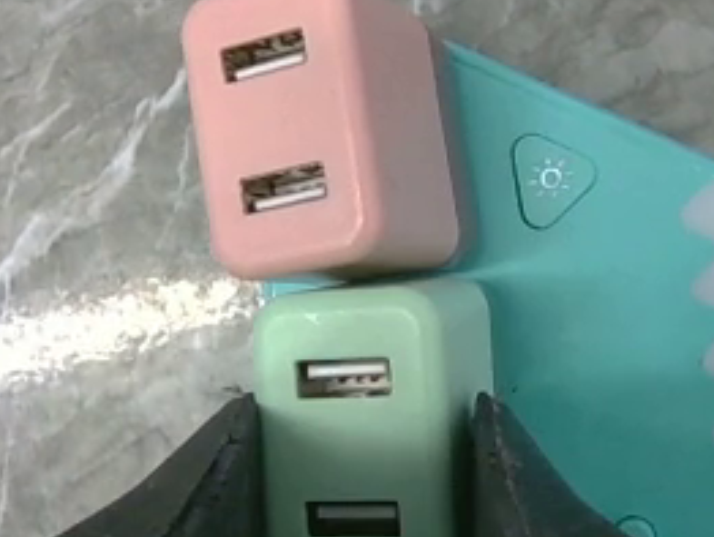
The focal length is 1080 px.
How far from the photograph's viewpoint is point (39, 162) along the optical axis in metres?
0.228

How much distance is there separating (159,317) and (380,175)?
3.78 inches

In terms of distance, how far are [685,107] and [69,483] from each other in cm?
14.8

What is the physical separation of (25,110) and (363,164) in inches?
4.52

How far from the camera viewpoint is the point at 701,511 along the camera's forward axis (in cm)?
17.2

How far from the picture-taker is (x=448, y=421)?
0.137 metres

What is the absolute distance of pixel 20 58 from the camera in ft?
0.754

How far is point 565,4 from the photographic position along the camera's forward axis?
219mm

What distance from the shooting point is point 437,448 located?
13.6 cm

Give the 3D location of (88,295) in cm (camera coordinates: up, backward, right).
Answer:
(-0.6, -22.6, -5.6)

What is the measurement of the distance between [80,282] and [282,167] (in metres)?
0.097

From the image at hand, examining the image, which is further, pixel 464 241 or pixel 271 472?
pixel 464 241

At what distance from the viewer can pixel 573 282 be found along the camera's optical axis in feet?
0.571

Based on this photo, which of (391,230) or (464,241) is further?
(464,241)

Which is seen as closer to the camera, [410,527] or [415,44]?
[410,527]

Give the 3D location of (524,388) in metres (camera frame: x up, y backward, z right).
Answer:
(-0.020, -0.173, 0.027)

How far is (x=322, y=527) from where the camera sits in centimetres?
13.9

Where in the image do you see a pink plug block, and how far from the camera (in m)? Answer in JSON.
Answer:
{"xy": [317, 121], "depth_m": 0.142}

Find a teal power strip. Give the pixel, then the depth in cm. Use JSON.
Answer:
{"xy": [658, 333], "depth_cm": 17.2}

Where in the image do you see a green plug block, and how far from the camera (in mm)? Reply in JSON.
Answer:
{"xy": [371, 429], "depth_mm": 137}
